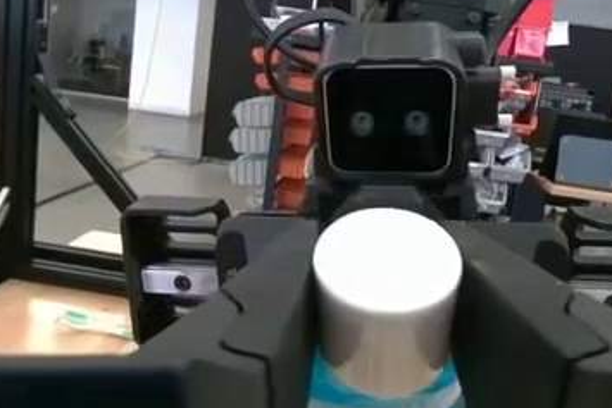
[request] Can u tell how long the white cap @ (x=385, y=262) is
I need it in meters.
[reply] About 0.030 meters
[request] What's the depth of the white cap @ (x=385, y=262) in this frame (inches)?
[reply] About 3.4 inches
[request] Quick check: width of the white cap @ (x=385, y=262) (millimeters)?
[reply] About 20 millimeters
